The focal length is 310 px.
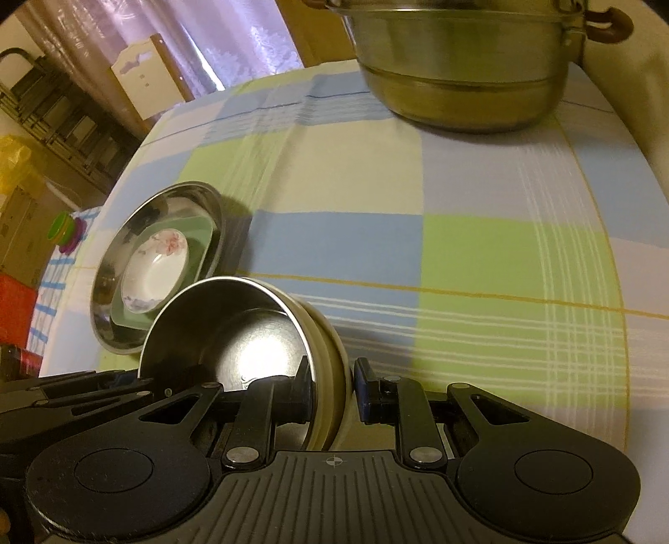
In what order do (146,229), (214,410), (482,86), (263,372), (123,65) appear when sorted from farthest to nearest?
1. (123,65)
2. (146,229)
3. (482,86)
4. (263,372)
5. (214,410)

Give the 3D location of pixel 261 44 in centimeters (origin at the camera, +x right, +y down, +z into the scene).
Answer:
(-33.4, -115.9, 111.7)

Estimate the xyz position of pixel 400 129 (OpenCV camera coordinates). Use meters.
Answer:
(0.079, -0.185, 0.322)

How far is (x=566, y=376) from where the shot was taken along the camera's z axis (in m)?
0.170

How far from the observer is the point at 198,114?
51.0cm

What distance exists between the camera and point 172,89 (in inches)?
41.96

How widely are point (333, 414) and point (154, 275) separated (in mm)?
305

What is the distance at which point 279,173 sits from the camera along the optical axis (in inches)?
13.57

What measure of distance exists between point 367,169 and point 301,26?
1.143 feet

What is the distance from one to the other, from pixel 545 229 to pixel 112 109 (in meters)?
2.445

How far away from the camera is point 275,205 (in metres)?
0.322

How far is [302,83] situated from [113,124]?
6.951ft

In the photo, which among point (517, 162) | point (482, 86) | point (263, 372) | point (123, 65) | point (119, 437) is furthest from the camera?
point (123, 65)

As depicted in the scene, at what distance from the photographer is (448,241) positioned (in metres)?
0.245

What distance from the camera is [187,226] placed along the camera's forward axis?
0.337 m

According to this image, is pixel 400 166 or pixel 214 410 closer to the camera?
pixel 214 410

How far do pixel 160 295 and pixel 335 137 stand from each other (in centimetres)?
27.4

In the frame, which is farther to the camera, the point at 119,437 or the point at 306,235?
the point at 306,235

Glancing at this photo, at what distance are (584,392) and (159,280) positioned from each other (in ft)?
1.375

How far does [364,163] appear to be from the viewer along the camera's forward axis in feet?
1.021

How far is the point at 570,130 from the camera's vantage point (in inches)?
9.97

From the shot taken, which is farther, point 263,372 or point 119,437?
point 263,372

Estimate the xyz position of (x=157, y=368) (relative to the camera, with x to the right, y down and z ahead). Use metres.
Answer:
(-0.096, 0.043, 0.150)
